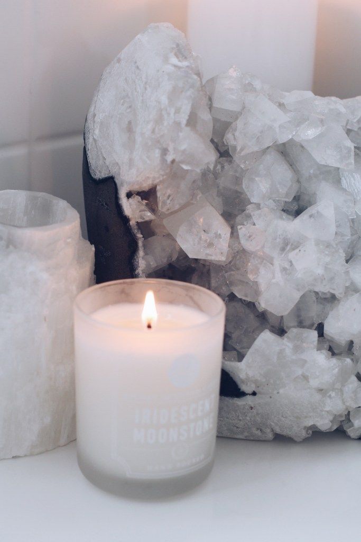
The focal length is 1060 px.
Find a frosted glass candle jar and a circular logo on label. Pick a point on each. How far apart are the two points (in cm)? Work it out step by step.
Frosted glass candle jar: at (148, 386), depth ≈ 53.2 cm
Circular logo on label: at (184, 370), depth ≈ 53.5 cm
Gap in the image plane ≈ 2.0 cm
Depth gap = 53.5 - 53.2 = 0.3 cm
Straight-line distance = √(gap in the image plane² + depth gap²) = √(2.0² + 0.3²) = 2.0 cm
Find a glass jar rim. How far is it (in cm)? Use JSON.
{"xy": [149, 281], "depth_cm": 57.9}
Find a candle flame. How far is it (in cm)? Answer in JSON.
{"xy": [149, 310], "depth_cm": 55.5}
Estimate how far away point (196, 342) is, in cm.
53.5
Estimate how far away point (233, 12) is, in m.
0.706
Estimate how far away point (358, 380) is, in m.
0.609
